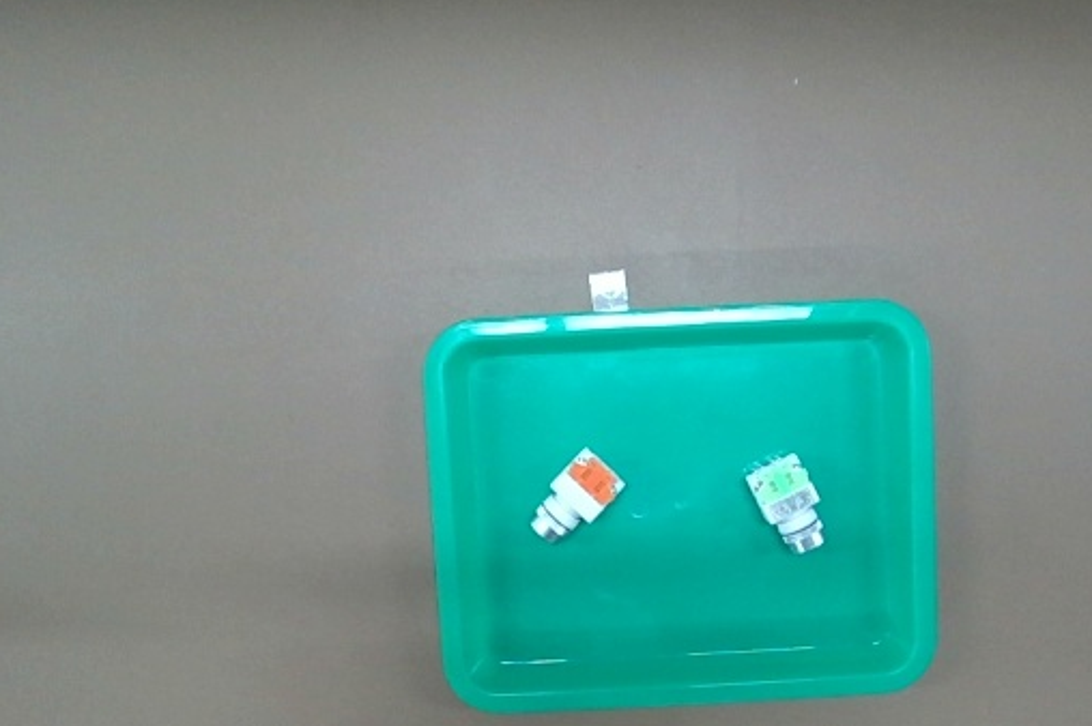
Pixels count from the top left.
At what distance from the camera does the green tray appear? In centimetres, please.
58.4 centimetres
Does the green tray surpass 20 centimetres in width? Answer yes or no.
yes
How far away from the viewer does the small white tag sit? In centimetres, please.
57.1 centimetres
